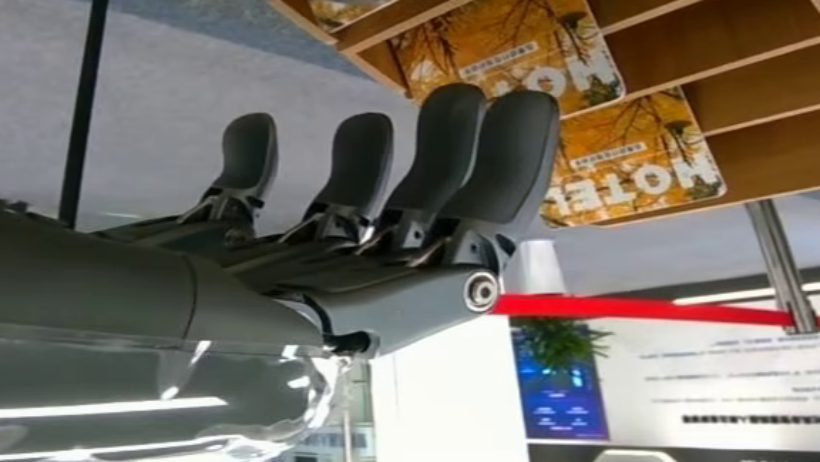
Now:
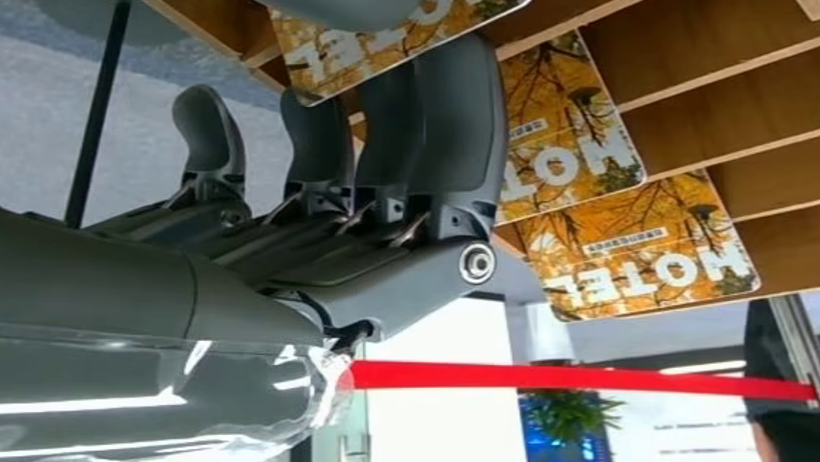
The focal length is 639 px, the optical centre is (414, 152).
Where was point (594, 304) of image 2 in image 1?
[579, 212]
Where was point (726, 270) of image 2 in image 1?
[697, 178]
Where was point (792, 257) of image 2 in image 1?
[756, 168]
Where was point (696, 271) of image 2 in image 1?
[670, 180]
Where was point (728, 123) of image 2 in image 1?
[701, 44]
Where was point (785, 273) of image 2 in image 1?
[749, 181]
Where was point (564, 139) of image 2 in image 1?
[553, 59]
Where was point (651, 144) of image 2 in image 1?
[631, 63]
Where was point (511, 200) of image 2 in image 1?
hidden
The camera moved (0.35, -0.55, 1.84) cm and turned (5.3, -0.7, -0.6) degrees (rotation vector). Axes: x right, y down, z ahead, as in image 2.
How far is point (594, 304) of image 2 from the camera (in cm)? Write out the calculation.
Match in image 1: (579, 212)
Lens distortion: small
With the camera's turn undone = (579, 212) rotated by (-5.3, 0.7, 0.6) degrees = (589, 274)
Disparity in y = 274 − 304 = -30 px
Pixels from centre = 274 − 152 = 122 px
Depth = (focal length × move down − pixels from centre × move ahead) ÷ disparity = (639 × (-0.55) − 122 × 1.84) ÷ (-30) = (-351.45 − 224.48) ÷ (-30) = -575.93 ÷ (-30) = 19.2 cm
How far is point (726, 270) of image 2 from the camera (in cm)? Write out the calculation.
Match in image 1: (697, 178)
Lens distortion: small
With the camera's turn undone = (697, 178) rotated by (-5.3, 0.7, 0.6) degrees = (708, 241)
Disparity in y = 241 − 270 = -29 px
Pixels from centre = 241 − 152 = 89 px
Depth = (focal length × move down − pixels from centre × move ahead) ÷ disparity = (639 × (-0.55) − 89 × 1.84) ÷ (-29) = (-351.45 − 163.76) ÷ (-29) = -515.21 ÷ (-29) = 17.8 cm
